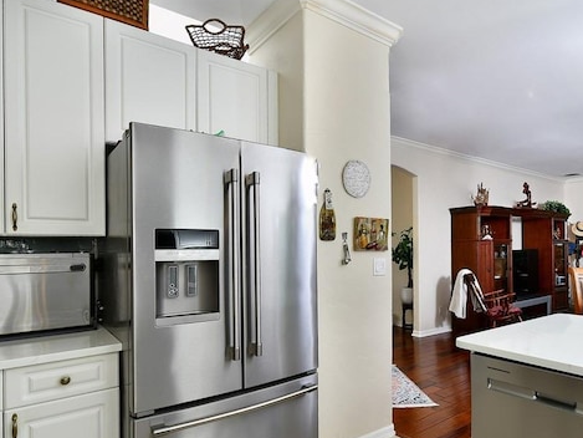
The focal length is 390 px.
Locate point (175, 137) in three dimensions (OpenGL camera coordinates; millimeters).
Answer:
(-468, 330, -1641)

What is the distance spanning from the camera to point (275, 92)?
2.44m

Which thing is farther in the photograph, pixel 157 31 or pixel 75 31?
pixel 157 31

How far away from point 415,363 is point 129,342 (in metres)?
3.41

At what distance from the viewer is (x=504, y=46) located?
2763 millimetres

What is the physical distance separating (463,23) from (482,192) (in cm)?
360

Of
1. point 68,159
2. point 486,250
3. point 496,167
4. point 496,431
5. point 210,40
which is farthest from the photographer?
point 496,167

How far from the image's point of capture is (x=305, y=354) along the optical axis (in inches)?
76.1

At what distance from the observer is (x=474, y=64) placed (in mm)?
3017

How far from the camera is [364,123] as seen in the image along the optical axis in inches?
98.3

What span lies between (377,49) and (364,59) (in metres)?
0.14

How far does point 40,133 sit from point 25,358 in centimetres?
94

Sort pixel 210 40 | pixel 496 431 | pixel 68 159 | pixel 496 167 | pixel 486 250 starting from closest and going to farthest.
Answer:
pixel 496 431, pixel 68 159, pixel 210 40, pixel 486 250, pixel 496 167

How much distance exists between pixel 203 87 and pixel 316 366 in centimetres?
159

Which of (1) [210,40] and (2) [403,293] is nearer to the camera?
(1) [210,40]

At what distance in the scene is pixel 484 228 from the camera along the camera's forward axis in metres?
5.65

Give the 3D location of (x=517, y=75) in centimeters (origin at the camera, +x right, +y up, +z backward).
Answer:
(186, 118, -320)

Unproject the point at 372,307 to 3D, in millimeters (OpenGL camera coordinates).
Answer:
(512, -562, -2438)

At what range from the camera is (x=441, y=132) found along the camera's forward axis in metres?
4.78

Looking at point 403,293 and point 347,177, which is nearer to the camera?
point 347,177

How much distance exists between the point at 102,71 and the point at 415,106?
9.69 ft

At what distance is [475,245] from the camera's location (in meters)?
5.22

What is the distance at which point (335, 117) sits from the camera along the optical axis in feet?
7.78
